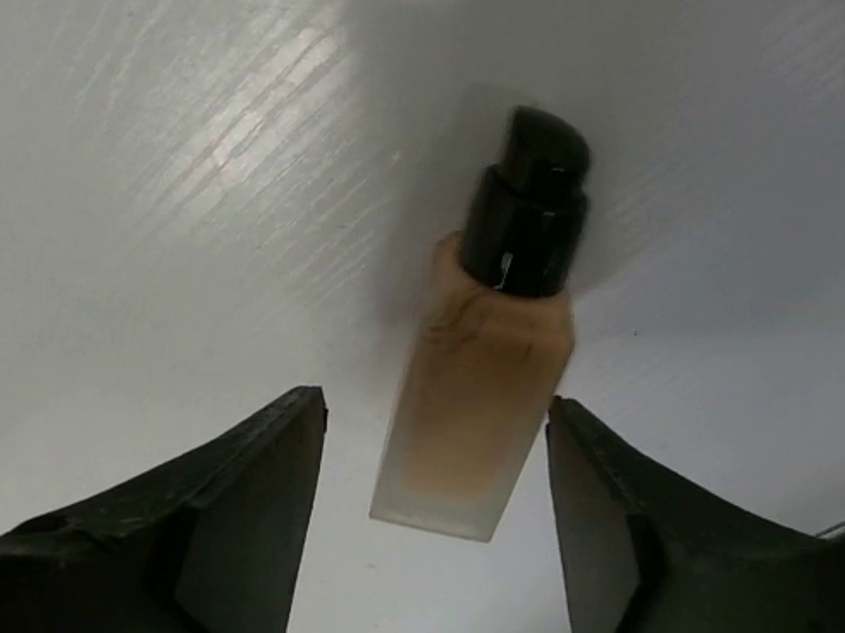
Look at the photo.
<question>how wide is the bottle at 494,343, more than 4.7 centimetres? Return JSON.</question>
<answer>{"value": false}</answer>
